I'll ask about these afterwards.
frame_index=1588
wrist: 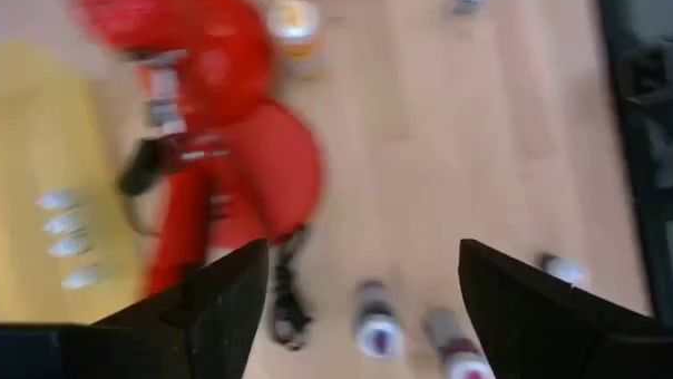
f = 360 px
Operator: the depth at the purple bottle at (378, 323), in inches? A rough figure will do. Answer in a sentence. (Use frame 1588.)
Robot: Looking through the camera, the purple bottle at (378, 323) is about 10 in away.
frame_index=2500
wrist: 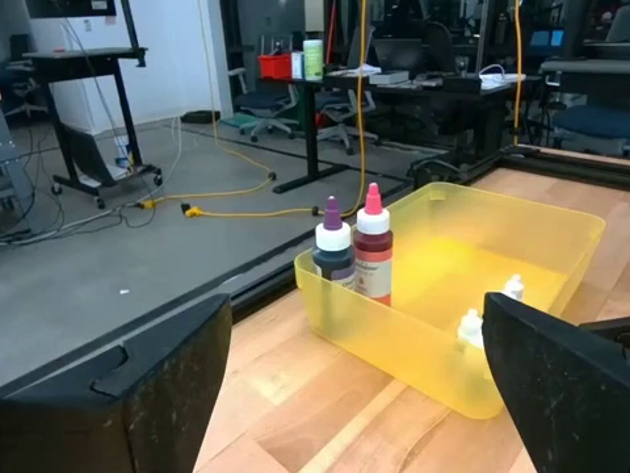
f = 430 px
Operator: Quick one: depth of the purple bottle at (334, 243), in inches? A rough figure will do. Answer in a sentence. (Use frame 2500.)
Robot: The purple bottle at (334, 243) sits 13 in from the camera.
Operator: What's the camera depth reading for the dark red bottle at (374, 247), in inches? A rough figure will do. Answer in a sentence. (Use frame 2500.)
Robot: Looking through the camera, the dark red bottle at (374, 247) is about 14 in away.
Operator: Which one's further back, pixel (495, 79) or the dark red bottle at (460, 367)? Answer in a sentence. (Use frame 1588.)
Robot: In terms of distance to the camera, between pixel (495, 79) and the dark red bottle at (460, 367) the larger belongs to pixel (495, 79).
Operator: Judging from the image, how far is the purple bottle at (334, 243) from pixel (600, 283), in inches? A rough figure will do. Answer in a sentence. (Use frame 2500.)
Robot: Pixel (600, 283) lies at a distance from the purple bottle at (334, 243) of about 12 in.
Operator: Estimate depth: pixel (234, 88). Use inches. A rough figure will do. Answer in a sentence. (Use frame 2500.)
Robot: From where the picture was taken, pixel (234, 88) is about 185 in away.
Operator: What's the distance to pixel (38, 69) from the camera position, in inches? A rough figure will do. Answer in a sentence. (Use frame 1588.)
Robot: Measured from the camera, pixel (38, 69) is 14 in away.
